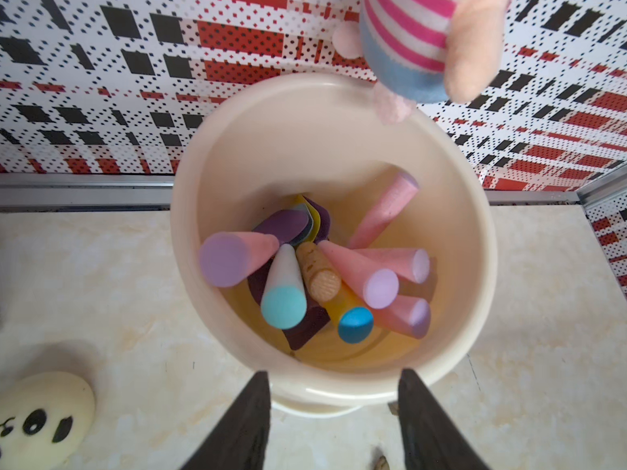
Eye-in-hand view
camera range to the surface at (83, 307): 291 millimetres
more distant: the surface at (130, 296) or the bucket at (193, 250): the surface at (130, 296)
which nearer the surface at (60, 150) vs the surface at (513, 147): the surface at (60, 150)
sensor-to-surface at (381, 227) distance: 253 millimetres
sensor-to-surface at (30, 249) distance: 301 millimetres
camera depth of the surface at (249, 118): 193 millimetres
